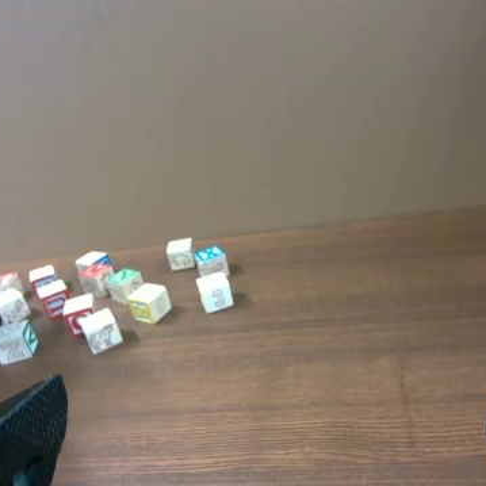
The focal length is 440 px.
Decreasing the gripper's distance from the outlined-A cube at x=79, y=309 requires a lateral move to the left.
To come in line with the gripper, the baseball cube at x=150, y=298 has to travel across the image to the right.
